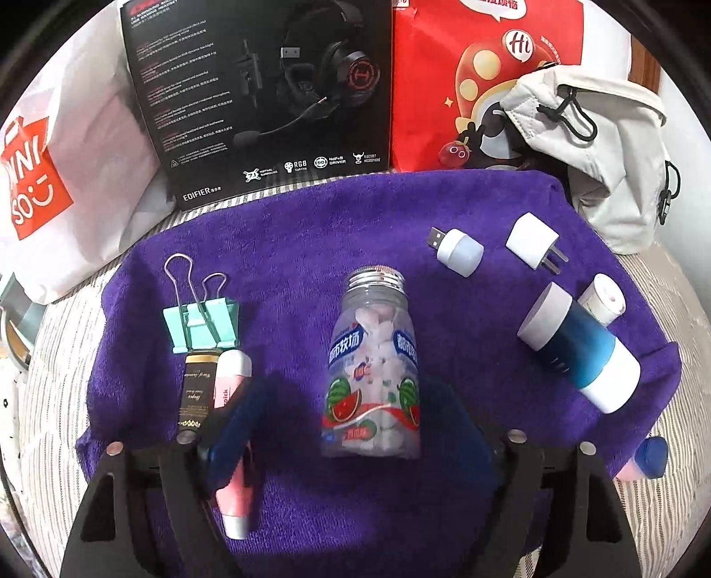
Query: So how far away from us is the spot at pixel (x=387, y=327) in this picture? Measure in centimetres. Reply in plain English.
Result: The distance between the lens and the spot at pixel (x=387, y=327) is 10.1 centimetres.
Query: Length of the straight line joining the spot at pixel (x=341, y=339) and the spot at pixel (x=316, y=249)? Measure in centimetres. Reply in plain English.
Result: Straight-line distance, the spot at pixel (x=341, y=339) to the spot at pixel (x=316, y=249): 8.1 centimetres.
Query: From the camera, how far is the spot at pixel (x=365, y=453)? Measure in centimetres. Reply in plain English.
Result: From where the picture was taken, the spot at pixel (x=365, y=453) is about 7.7 centimetres away.
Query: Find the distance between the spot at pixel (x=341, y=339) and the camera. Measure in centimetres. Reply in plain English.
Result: The spot at pixel (x=341, y=339) is at a depth of 10.8 centimetres.
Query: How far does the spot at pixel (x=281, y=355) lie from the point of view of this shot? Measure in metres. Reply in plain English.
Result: The spot at pixel (x=281, y=355) sits 0.132 metres from the camera.
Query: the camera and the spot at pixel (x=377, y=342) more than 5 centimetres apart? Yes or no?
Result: Yes
